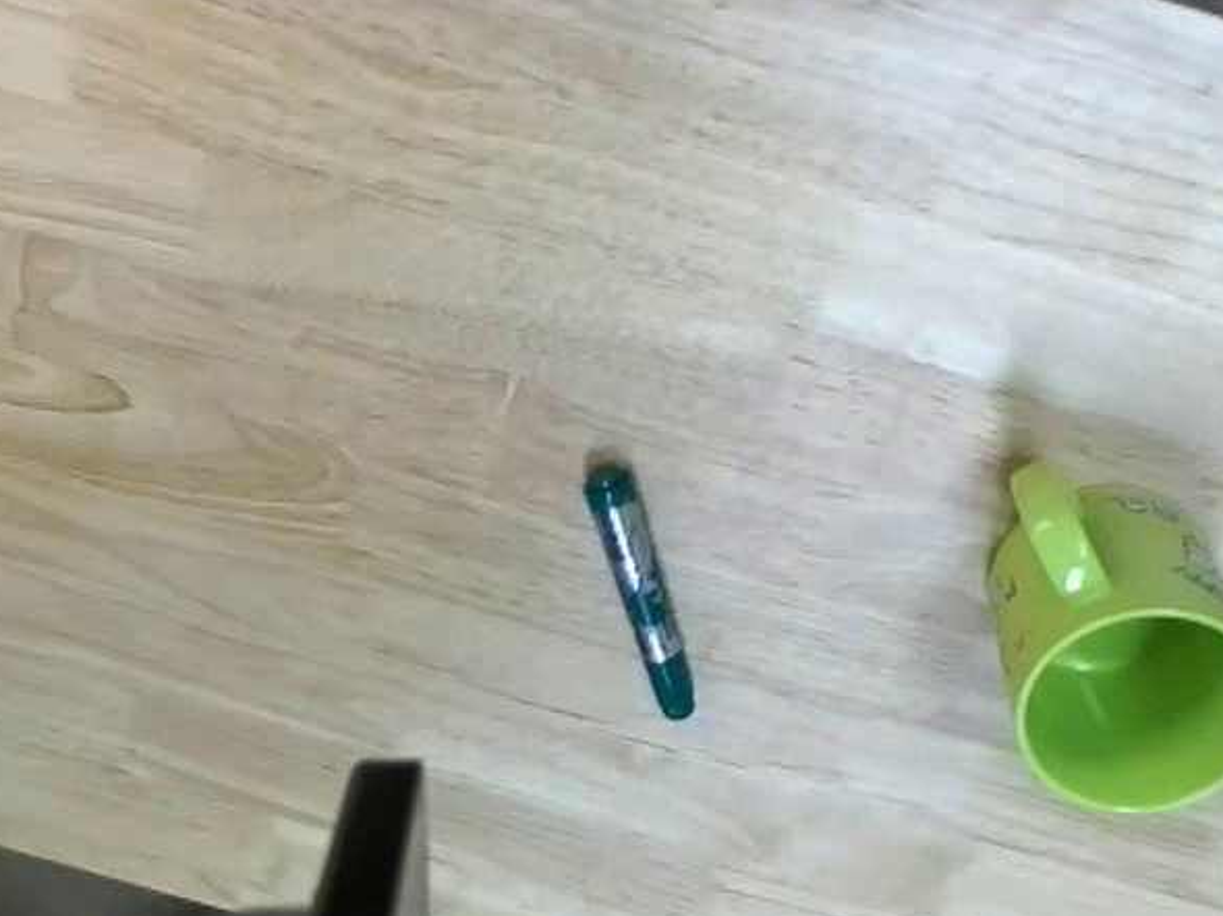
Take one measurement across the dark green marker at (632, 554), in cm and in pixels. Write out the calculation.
Actual size ≈ 11.8 cm
Endpoints: (600, 455), (687, 717)
Apparent size = sqrt((687 - 600)^2 + (717 - 455)^2) = 276 px
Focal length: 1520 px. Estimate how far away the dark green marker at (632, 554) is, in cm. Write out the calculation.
Distance = focal length * actual size / apparent size = 1520 * 11.8 / 276 = 65.0 cm
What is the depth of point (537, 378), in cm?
58.8
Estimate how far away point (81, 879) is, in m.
1.755
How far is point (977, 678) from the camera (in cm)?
63.5
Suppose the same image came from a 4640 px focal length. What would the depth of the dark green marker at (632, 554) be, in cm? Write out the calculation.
Distance = focal length * actual size / apparent size = 4640 * 11.8 / 276 = 198.4 cm
